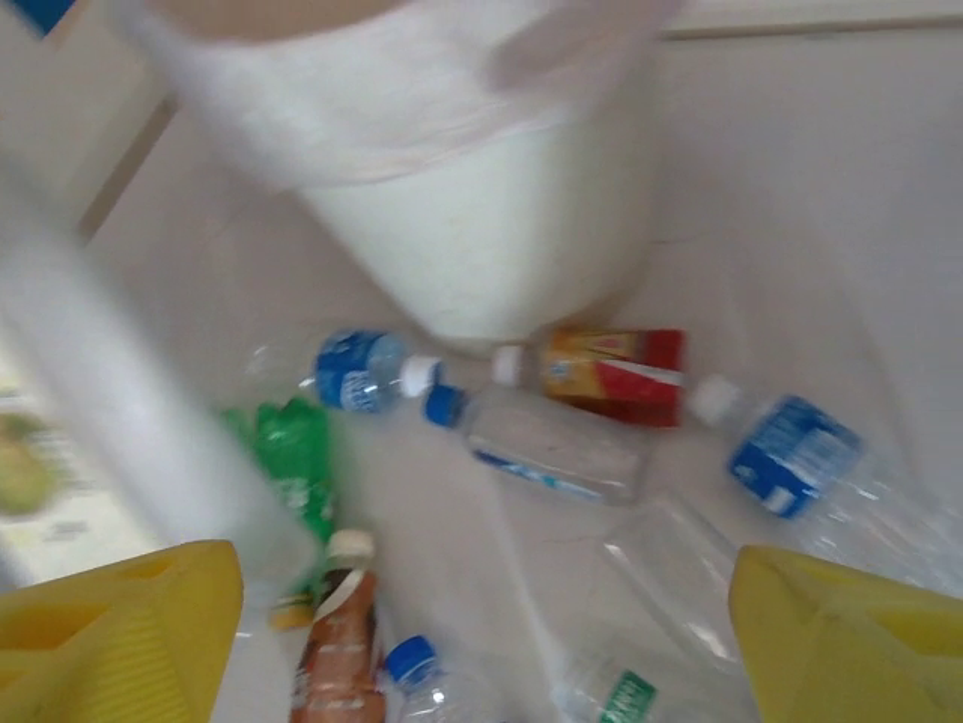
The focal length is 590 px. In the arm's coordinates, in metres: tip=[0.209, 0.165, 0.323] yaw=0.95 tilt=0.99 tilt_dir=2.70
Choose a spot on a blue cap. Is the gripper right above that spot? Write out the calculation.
Blue cap: at (446, 399)
Going straight down, the gripper lands at: (617, 653)
Gap right in the image ≈ -0.101 m
Gap up in the image ≈ 0.162 m
Image right, in the arm's axes = (cos(yaw), sin(yaw)) = (cos(0.95), sin(0.95)) = (0.582, 0.813)
Image up, in the arm's axes = (-sin(yaw), cos(yaw)) = (-0.813, 0.582)
Move = gap right × image right + gap up × image up = -0.101 × (0.582, 0.813) + 0.162 × (-0.813, 0.582) = (-0.190, 0.012) m
Goal = tip + move = (0.209, 0.165) + (-0.190, 0.012) = (0.019, 0.177) m
Length of the move = √((-0.190)² + 0.012²) = 0.190 m
Lined up (within 0.02 m)? 0.190 ≥ 0.02, so no
